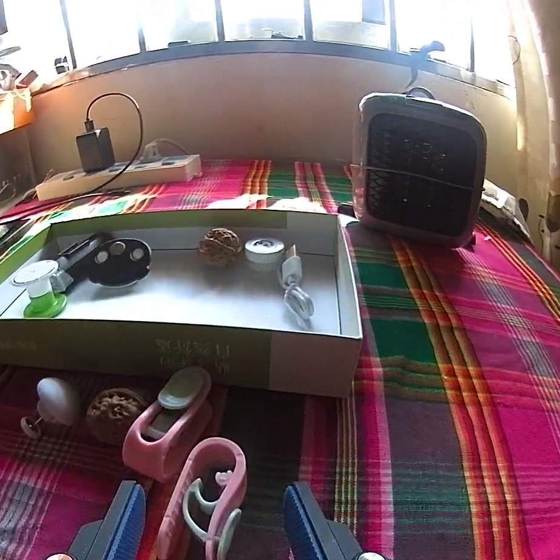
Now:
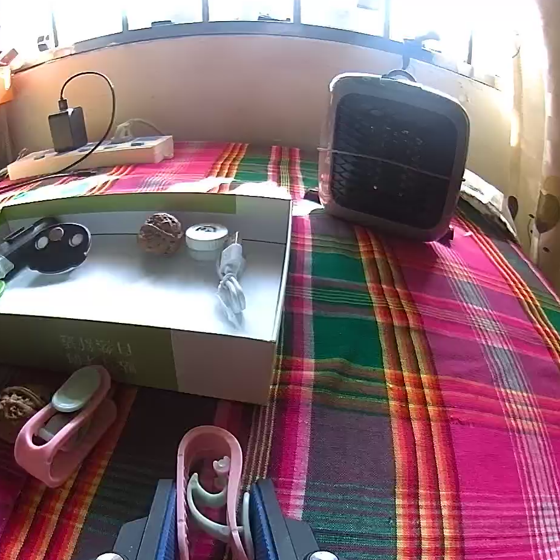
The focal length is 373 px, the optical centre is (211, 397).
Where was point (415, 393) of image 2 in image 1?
[466, 383]
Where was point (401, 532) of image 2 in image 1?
[473, 498]
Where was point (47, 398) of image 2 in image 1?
[150, 398]
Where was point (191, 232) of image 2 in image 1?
[250, 246]
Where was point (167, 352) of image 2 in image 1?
[265, 352]
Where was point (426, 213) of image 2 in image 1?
[452, 222]
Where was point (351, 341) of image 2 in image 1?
[406, 341]
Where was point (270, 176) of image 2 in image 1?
[300, 192]
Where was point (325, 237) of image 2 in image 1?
[363, 248]
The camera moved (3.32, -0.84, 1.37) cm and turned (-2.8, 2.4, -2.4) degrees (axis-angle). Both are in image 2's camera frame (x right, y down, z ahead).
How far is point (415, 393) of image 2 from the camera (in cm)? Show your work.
In image 1: (466, 383)
Lens distortion: too large to triangulate
Depth ≈ 15.7 cm
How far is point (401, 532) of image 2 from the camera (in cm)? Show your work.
In image 1: (473, 498)
Lens distortion: too large to triangulate
Depth ≈ 11.7 cm
